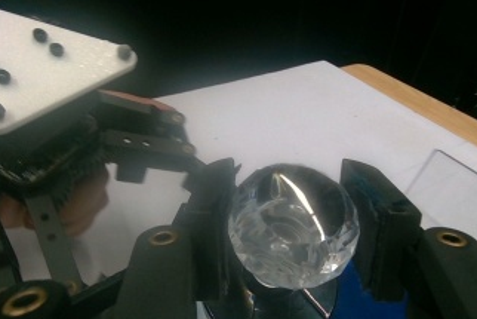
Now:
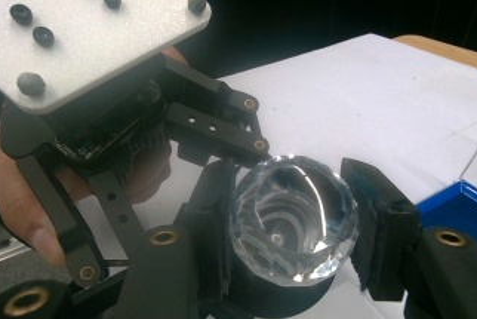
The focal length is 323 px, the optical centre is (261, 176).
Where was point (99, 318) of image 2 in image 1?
on the gripper
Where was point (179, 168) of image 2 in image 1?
[104, 202]
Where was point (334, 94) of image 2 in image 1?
[276, 126]
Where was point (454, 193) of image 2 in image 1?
hidden
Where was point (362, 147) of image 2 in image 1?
hidden
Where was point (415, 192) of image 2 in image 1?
hidden
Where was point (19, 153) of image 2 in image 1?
moved
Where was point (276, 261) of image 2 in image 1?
moved
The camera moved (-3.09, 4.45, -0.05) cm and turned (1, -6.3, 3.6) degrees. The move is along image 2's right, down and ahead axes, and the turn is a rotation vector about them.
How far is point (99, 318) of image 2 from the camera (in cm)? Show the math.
In image 1: it moves with the camera, so can't triangulate
Depth: about 6.3 cm
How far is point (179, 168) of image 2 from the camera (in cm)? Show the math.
In image 1: (104, 202)
Lens distortion: small
Without the rotation = (104, 202) rotated by (-1, 6.3, -3.6) degrees = (148, 215)
Parallax in y = 215 - 168 = 47 px
Pixels from centre = 215 - 176 = 39 px
Depth = (focal length * move down - pixels from centre * move ahead) / parallax = (323 * 4.45 - 39 * (-0.05)) / 47 = (1437.35 - (-1.95)) / 47 = 1439.3 / 47 = 30.6 cm
